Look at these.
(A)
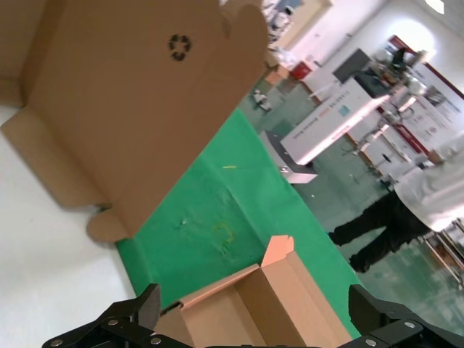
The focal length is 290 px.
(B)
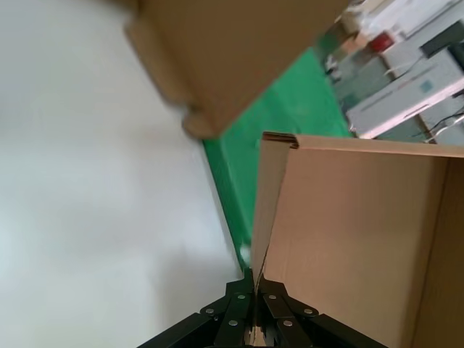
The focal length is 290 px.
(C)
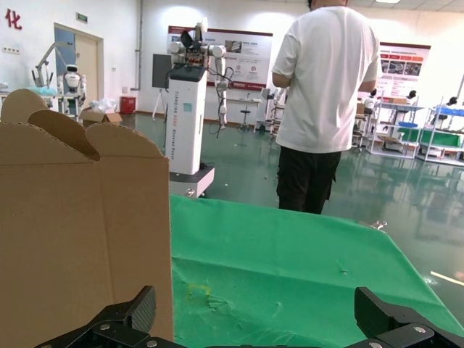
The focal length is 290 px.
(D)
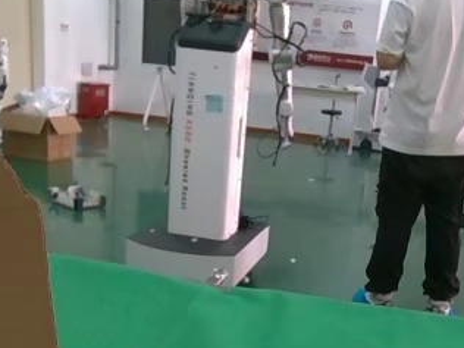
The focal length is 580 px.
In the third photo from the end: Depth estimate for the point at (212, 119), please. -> ~392 mm
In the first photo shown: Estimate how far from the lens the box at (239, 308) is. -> ~407 mm
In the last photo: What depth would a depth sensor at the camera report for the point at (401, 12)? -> ~1929 mm
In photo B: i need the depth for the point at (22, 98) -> ~281 mm
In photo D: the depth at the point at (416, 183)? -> ~2046 mm
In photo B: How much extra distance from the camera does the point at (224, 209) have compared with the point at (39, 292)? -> ~157 mm
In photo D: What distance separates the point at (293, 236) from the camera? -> ~3555 mm
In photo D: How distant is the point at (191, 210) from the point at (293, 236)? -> ~1209 mm
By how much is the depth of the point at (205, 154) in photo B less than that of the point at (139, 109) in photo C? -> 6668 mm
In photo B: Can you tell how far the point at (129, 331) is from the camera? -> ~250 mm
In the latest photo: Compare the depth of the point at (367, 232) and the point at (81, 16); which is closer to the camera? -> the point at (367, 232)
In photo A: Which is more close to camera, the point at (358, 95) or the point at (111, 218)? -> the point at (111, 218)
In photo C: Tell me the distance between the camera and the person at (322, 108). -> ~1245 mm
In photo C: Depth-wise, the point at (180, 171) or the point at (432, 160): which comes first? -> the point at (180, 171)
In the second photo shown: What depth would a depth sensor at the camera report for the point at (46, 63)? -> ~314 mm
